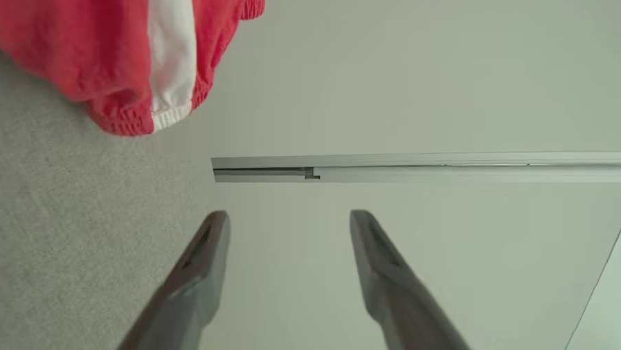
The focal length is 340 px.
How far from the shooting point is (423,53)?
2.245 ft

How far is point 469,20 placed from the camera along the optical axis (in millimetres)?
658

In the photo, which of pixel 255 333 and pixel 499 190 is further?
pixel 255 333

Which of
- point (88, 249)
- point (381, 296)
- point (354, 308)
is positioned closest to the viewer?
point (381, 296)

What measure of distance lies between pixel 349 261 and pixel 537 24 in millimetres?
654

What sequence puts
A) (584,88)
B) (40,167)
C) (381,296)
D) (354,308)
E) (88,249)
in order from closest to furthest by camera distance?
(381,296) < (40,167) < (88,249) < (584,88) < (354,308)

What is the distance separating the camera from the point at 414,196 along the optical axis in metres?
0.820

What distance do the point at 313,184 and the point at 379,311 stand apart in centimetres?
72.9

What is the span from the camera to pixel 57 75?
11.6 cm

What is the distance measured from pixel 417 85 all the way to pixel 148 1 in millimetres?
670

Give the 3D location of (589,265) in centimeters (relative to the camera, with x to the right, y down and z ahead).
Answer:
(74.6, 24.2, 89.7)

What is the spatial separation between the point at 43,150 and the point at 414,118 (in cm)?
69.5

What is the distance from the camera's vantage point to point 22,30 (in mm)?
98

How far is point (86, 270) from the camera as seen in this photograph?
166 mm

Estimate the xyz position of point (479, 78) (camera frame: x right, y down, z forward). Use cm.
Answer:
(34.0, -19.3, 70.5)

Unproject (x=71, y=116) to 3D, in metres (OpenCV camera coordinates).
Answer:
(-0.118, -0.029, 0.162)

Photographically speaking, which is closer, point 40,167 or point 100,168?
point 40,167

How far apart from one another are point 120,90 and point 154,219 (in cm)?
13.0

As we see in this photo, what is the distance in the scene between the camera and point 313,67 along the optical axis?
69.7 centimetres

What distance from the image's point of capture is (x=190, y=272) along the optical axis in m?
0.078

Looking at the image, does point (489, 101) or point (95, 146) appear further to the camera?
point (489, 101)

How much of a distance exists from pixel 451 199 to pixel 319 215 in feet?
1.046

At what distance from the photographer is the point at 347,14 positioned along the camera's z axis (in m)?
0.655
